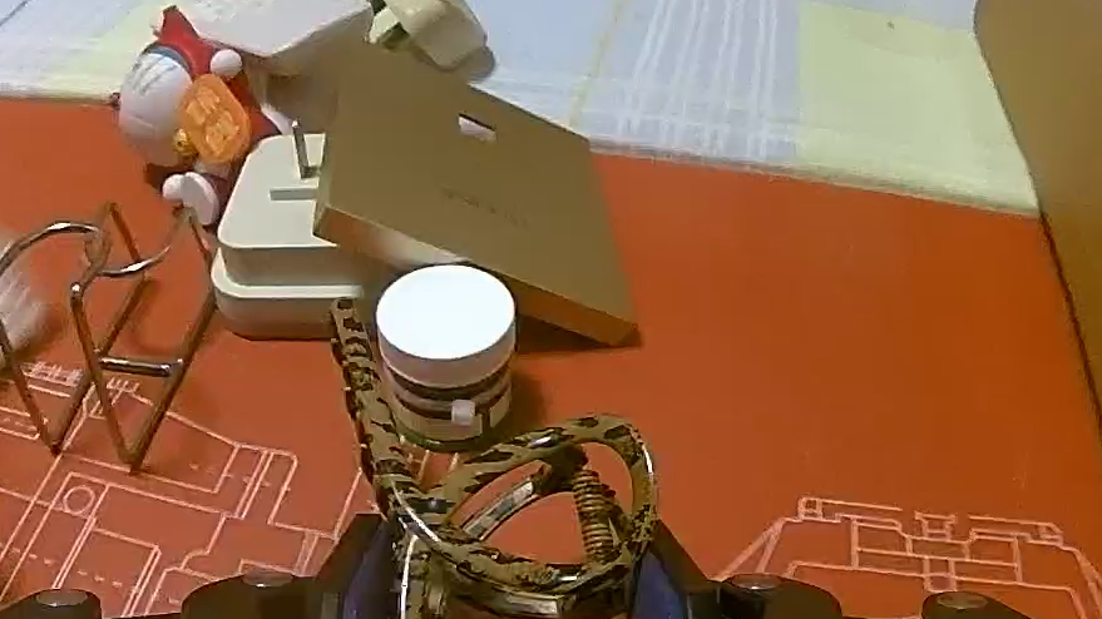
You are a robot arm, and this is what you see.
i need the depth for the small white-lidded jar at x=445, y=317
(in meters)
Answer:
0.208 meters from the camera.
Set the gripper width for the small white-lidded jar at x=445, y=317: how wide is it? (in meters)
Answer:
It's about 0.029 meters across.
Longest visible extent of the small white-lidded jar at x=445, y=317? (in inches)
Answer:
Best guess, 1.6 inches.
